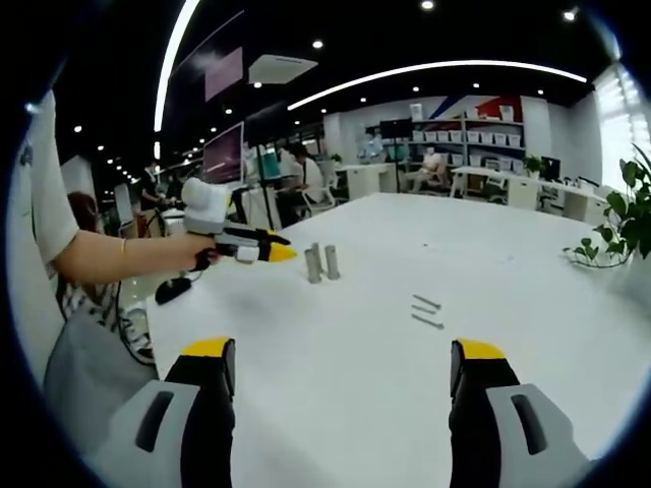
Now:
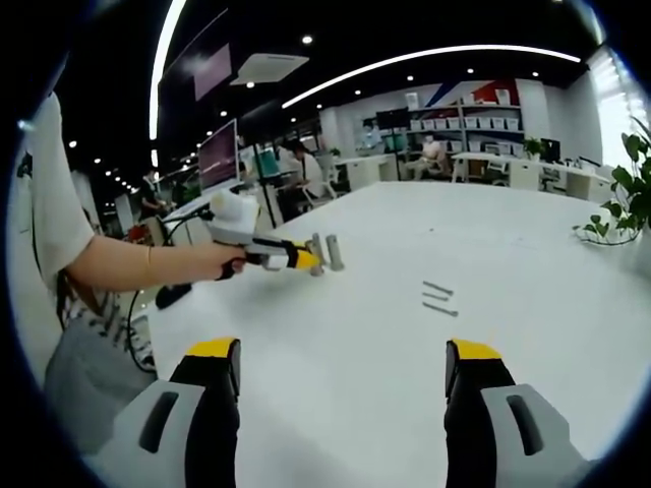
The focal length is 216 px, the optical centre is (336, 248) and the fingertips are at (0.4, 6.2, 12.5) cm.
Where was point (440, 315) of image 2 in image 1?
[427, 327]
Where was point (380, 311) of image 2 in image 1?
[372, 320]
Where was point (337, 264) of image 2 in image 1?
[333, 273]
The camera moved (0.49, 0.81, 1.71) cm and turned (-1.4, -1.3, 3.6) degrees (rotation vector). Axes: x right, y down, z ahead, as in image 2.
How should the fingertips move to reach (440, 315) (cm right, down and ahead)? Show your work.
In image 1: (427, 327)
Lens distortion: too large to triangulate
Depth ≈ 24.1 cm
Right of the camera ≈ 13.1 cm
Down from the camera ≈ 8.5 cm
From the fingertips = (right, down, depth) − fingertips = (13.1, 8.5, 24.1) − (0.4, 6.2, 12.5) = (12.7, 2.3, 11.6) cm
Between the fingers? no
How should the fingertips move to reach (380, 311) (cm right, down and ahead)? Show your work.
In image 1: (372, 320)
Lens distortion: small
With the camera's turn undone = (372, 320) rotated by (1.4, 1.3, -3.6) degrees = (381, 312)
Disparity in x = 381 − 380 = 1 px, too small to triangulate
Depth ≈ 27.4 cm
Right of the camera ≈ 5.9 cm
Down from the camera ≈ 8.4 cm
From the fingertips = (right, down, depth) − fingertips = (5.9, 8.4, 27.4) − (0.4, 6.2, 12.5) = (5.5, 2.2, 14.9) cm
Between the fingers? no
